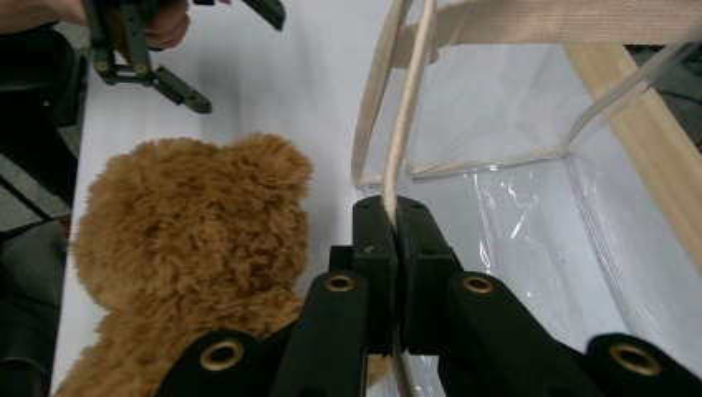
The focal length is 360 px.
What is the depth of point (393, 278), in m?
0.076
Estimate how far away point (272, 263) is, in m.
0.200
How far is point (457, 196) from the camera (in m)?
0.320
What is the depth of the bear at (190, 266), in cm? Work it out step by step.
True span ≈ 11.9 cm
Edge pixels: (75, 260), (301, 273)
Span in pixels = √((301 - 75)² + (273 - 260)²) = 226 px
Distance from the camera = focal length × true span / span in pixels = 360 × 11.9 / 226 = 19.0 cm
